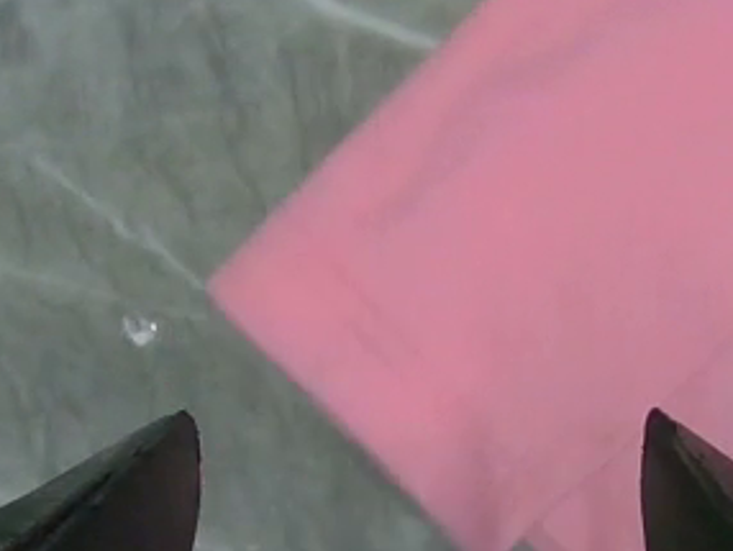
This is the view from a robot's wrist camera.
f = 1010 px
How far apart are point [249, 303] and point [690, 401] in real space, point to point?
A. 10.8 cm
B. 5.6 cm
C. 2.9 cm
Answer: A
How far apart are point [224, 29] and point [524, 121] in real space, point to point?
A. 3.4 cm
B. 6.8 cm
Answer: B
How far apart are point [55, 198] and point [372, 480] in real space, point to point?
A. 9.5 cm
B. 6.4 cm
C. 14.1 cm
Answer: A
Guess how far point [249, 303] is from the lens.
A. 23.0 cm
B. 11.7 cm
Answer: A
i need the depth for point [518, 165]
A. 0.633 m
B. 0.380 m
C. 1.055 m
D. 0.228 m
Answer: D
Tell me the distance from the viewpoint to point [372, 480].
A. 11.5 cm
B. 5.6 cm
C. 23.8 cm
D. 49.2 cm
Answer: C
